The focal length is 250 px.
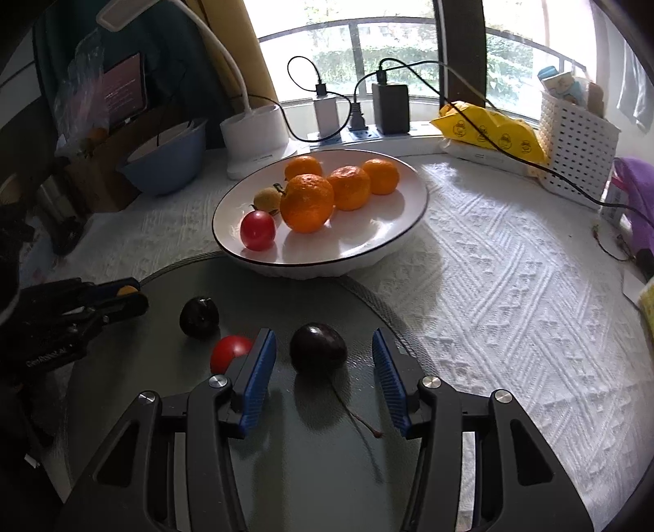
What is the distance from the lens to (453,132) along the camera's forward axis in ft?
0.769

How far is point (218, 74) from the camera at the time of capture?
0.289 meters

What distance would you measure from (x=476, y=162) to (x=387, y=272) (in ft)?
0.706

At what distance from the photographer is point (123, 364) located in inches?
5.55

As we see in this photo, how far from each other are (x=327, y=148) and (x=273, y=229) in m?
0.154

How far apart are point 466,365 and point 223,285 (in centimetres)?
17.3

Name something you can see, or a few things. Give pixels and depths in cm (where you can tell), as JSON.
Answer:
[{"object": "red tomato", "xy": [229, 350], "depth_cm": 11.3}, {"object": "white plate", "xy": [393, 242], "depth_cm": 13.9}, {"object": "dark cherry", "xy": [318, 347], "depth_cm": 11.3}, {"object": "white basket", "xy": [572, 143]}]

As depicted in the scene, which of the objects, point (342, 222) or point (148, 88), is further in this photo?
point (148, 88)

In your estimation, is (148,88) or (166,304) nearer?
(166,304)

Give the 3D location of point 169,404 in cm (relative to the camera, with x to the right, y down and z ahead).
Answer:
(-4.9, 4.4, 6.2)

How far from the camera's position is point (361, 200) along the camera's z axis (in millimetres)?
194

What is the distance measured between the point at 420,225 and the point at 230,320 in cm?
16.1

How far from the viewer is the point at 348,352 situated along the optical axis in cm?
13.1

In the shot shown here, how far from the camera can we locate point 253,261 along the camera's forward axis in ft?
0.479

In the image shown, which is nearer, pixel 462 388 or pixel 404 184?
pixel 462 388

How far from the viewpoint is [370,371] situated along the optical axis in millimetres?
122

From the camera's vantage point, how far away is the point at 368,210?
0.670 feet

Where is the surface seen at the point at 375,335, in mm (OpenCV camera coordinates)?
(24, 32, 113)
